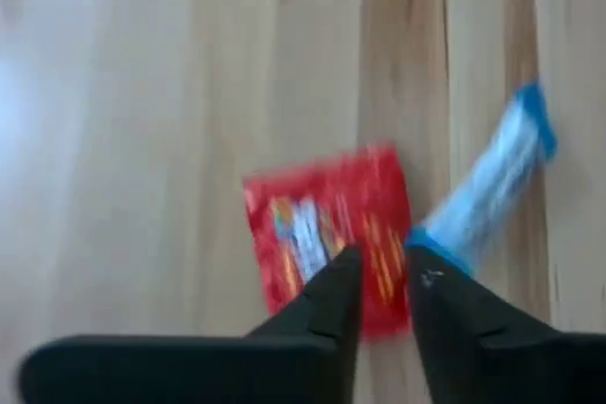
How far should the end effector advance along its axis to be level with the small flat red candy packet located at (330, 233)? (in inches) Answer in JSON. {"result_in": 1.9}
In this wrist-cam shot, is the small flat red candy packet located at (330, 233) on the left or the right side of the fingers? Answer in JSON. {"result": "left"}
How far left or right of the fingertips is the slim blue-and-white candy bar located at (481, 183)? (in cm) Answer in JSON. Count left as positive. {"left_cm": -4.1}
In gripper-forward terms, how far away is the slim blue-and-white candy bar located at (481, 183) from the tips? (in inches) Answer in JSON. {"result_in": 1.8}
